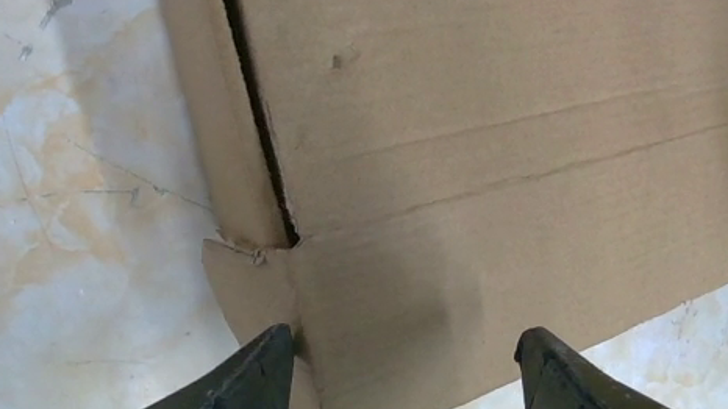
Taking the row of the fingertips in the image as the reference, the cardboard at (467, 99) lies above it.
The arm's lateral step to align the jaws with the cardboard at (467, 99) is 13 mm right.
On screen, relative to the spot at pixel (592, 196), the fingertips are lower.
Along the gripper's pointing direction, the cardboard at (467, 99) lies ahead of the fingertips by 53 mm.
